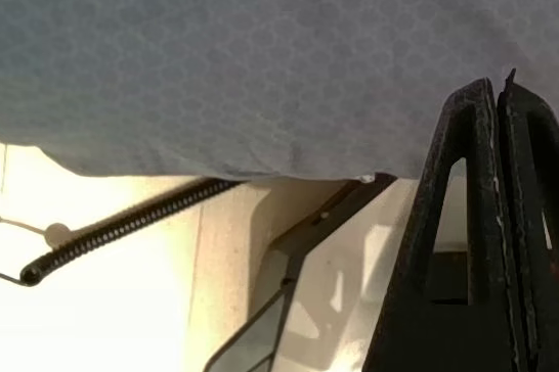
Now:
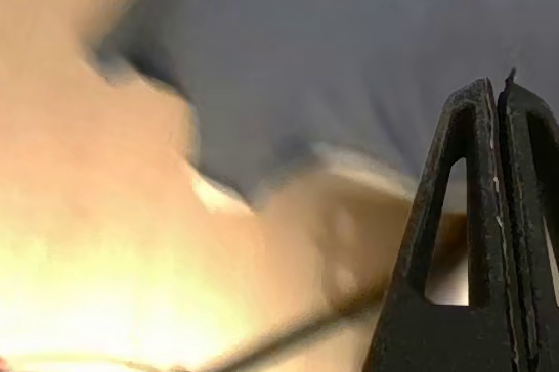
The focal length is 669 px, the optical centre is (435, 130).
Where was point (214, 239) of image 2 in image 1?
hidden
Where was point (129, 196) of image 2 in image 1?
out of view
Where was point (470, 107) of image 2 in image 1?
on the gripper
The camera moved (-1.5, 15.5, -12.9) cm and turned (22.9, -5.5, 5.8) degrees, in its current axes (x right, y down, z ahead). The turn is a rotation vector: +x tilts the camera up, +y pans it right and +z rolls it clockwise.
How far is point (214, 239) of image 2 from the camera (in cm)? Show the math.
Same point in image 1: hidden, so can't triangulate
Estimated depth ≈ 80.1 cm
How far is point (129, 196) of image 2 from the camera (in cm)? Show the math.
Same point in image 1: out of view, so can't triangulate
Estimated depth ≈ 78.7 cm
